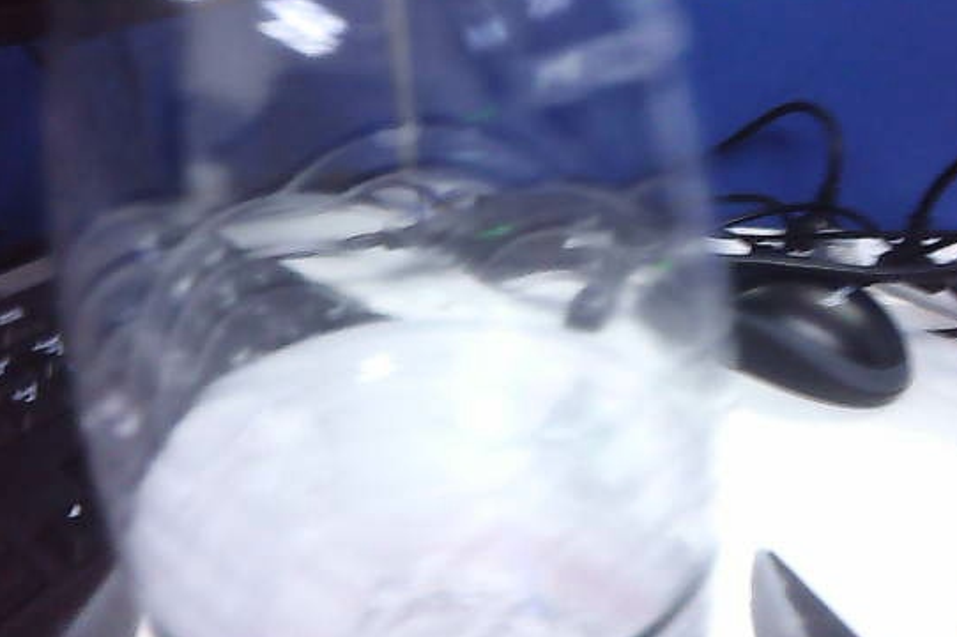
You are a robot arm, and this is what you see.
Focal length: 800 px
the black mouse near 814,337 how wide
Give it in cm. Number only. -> 4.3
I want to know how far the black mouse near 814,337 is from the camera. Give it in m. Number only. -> 0.293
